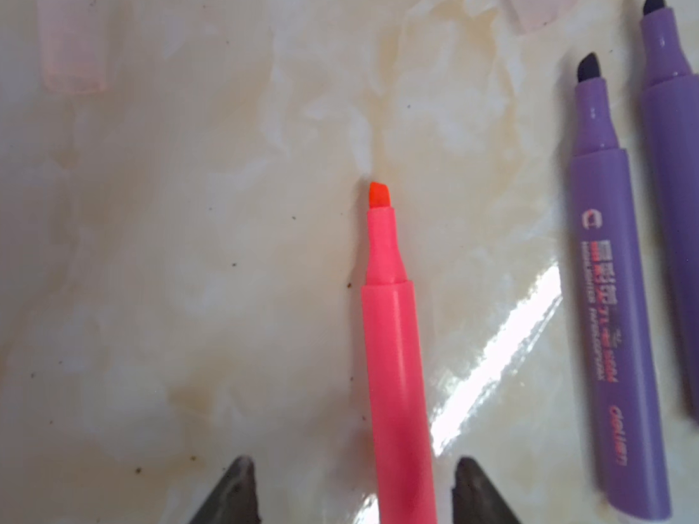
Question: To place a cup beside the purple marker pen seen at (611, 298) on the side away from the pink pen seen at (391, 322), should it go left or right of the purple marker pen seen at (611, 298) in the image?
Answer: right

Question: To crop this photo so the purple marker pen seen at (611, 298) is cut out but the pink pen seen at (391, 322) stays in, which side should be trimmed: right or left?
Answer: right

